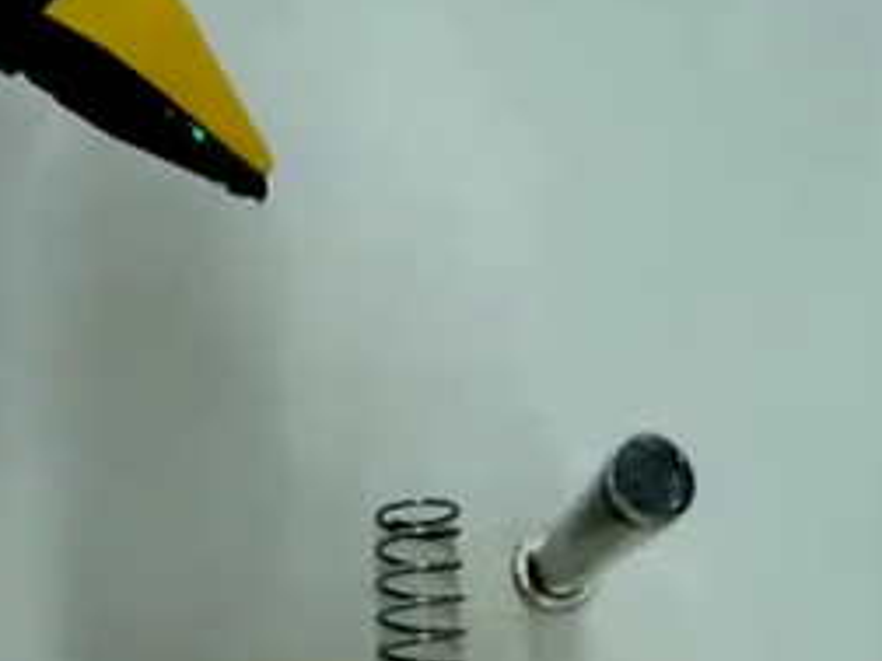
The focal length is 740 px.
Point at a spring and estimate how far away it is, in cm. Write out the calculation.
Pixel: (421, 568)
Endpoints: (380, 645), (464, 642)
Size in pixels = √((464 − 380)² + (645 − 642)²) = 84 px
Actual size ≈ 1.5 cm
Distance = focal length × actual size ÷ size in pixels = 740 × 1.5 ÷ 84 = 13.2 cm
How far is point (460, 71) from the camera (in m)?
0.193
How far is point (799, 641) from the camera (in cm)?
12.9
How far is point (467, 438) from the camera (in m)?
0.146
